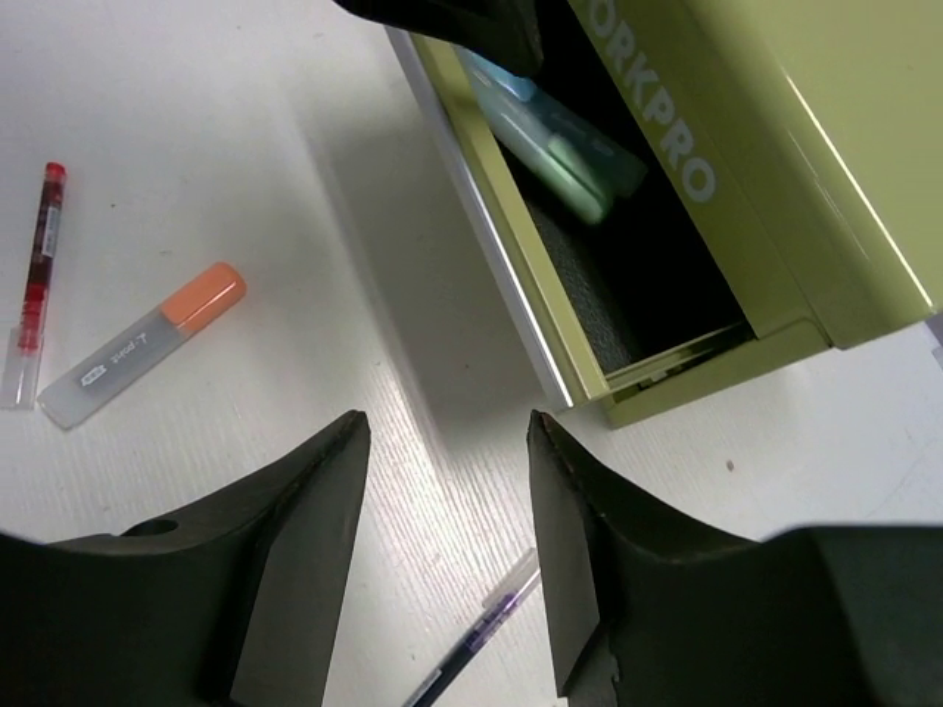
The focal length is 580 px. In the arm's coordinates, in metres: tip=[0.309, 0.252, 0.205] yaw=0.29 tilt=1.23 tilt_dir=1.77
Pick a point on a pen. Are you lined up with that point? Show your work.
Pen: pixel (21, 368)
Going straight down, the gripper lands at: (380, 499)
Offset right in the picture ≈ -0.190 m
Offset up in the picture ≈ 0.059 m
Picture right, in the arm's axes = (cos(yaw), sin(yaw)) = (cos(0.29), sin(0.29)) = (0.958, 0.286)
Picture up, in the arm's axes = (-sin(yaw), cos(yaw)) = (-0.286, 0.958)
Move = offset right × picture right + offset up × picture up = -0.190 × (0.958, 0.286) + 0.059 × (-0.286, 0.958) = (-0.199, 0.002) m
New position = tip + move = (0.309, 0.252) + (-0.199, 0.002) = (0.110, 0.254) m
Length of the move = √((-0.199)² + 0.002²) = 0.199 m
Lined up (within 0.02 m)? 0.199 ≥ 0.02, so no
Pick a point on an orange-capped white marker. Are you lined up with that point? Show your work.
Orange-capped white marker: pixel (217, 287)
Going straight down, the gripper lands at: (380, 499)
Offset right in the picture ≈ -0.099 m
Offset up in the picture ≈ 0.110 m
Picture right, in the arm's axes = (cos(yaw), sin(yaw)) = (cos(0.29), sin(0.29)) = (0.958, 0.286)
Picture up, in the arm's axes = (-sin(yaw), cos(yaw)) = (-0.286, 0.958)
Move = offset right × picture right + offset up × picture up = -0.099 × (0.958, 0.286) + 0.110 × (-0.286, 0.958) = (-0.126, 0.077) m
New position = tip + move = (0.309, 0.252) + (-0.126, 0.077) = (0.183, 0.329) m
Length of the move = √((-0.126)² + 0.077²) = 0.148 m
Lined up (within 0.02 m)? 0.148 ≥ 0.02, so no
